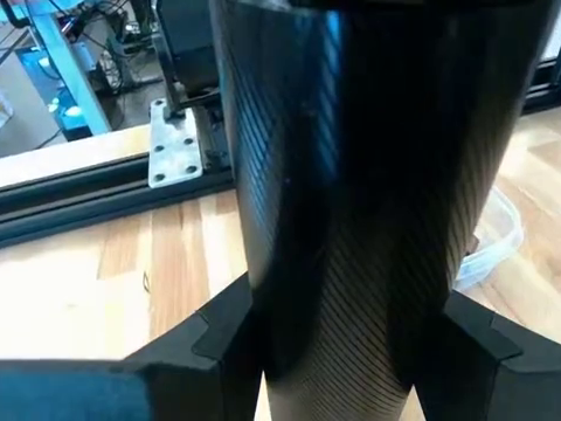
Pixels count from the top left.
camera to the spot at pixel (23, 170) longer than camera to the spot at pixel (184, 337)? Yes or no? yes
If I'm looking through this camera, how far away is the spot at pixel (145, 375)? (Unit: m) The camera is 0.037 m from the spot at pixel (145, 375).
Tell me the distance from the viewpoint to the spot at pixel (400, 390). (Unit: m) The camera is 0.082 m from the spot at pixel (400, 390).
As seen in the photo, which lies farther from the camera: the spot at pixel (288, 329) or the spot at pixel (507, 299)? The spot at pixel (507, 299), I'd say.
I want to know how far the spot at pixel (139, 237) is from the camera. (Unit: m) 0.329 m or so.
